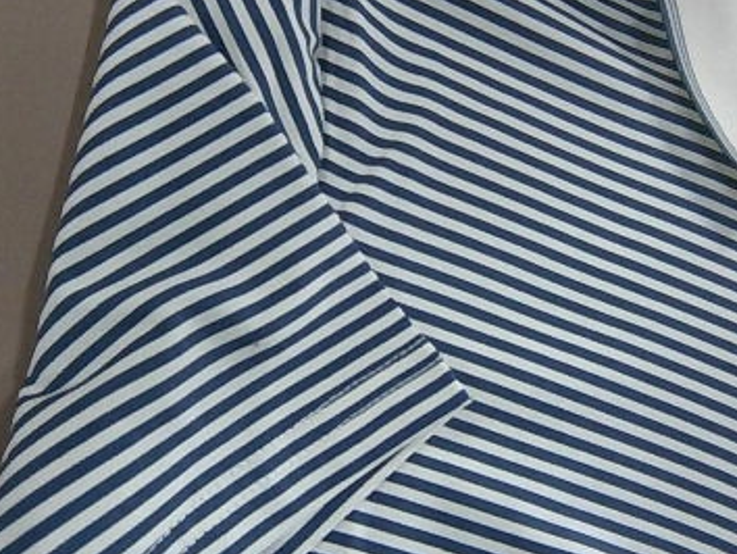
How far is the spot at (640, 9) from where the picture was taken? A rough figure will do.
Measured from the camera, the spot at (640, 9) is 30cm away.
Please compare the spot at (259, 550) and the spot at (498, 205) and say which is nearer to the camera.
The nearer to the camera, of the spot at (259, 550) and the spot at (498, 205), is the spot at (259, 550).
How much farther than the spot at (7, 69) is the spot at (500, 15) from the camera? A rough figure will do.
The depth of the spot at (500, 15) exceeds that of the spot at (7, 69) by 5cm.
